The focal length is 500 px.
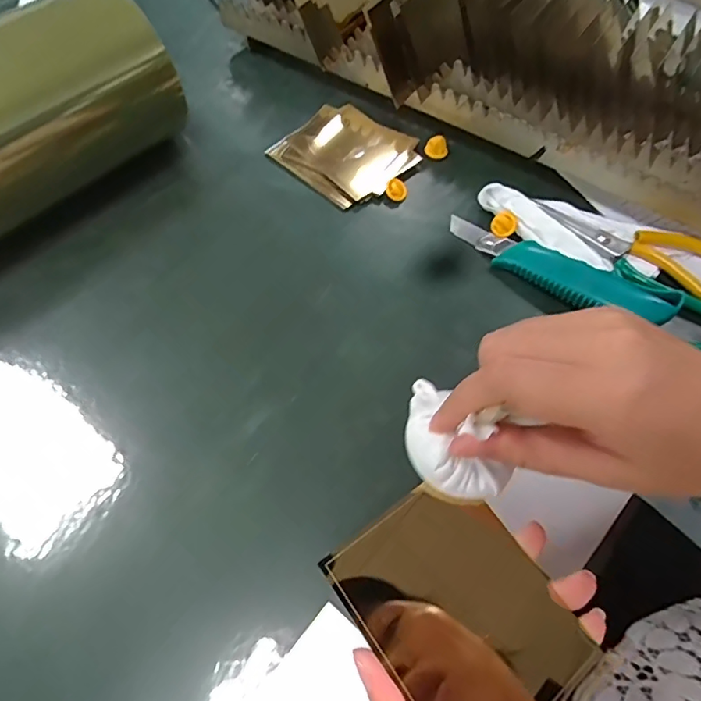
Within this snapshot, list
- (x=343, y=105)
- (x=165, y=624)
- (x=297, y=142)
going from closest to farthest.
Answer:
(x=165, y=624)
(x=297, y=142)
(x=343, y=105)

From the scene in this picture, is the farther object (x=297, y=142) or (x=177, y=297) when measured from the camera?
(x=297, y=142)

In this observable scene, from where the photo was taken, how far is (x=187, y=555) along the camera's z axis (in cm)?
32.5

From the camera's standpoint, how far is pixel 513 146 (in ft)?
1.419

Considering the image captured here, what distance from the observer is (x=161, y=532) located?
327 millimetres

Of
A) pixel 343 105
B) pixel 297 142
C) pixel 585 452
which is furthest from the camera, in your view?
pixel 343 105

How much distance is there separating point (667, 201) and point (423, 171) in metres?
0.198

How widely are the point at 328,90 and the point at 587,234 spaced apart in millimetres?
284

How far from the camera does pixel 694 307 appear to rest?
37.8 centimetres

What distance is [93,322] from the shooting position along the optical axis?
37.1 cm

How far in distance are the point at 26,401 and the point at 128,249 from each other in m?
0.138

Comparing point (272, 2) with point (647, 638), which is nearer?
point (647, 638)

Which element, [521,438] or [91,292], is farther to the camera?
[91,292]

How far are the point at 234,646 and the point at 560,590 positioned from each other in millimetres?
196

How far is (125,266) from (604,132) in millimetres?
402

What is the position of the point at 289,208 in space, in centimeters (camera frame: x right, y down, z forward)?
(-5.2, -12.1, 42.7)

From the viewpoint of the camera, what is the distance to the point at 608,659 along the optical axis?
0.347 meters

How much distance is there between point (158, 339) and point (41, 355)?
3.09 inches

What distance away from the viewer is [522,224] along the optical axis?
40.4 cm

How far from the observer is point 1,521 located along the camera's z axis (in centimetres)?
30.5

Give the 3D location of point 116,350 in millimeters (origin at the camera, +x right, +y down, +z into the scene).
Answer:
(-170, 0, 364)

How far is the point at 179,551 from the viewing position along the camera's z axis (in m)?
0.326

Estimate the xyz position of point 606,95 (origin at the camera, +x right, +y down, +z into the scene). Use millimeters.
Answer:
(210, -209, 411)
